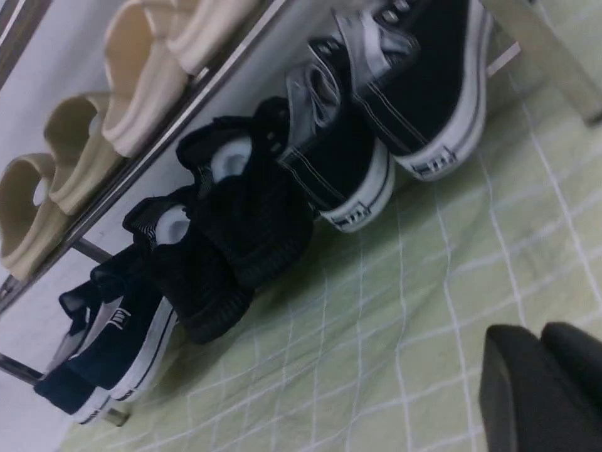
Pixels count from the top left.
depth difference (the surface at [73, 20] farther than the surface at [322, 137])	26.5 centimetres
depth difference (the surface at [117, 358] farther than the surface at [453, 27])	22.0 centimetres
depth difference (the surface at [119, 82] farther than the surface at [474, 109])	10.0 centimetres
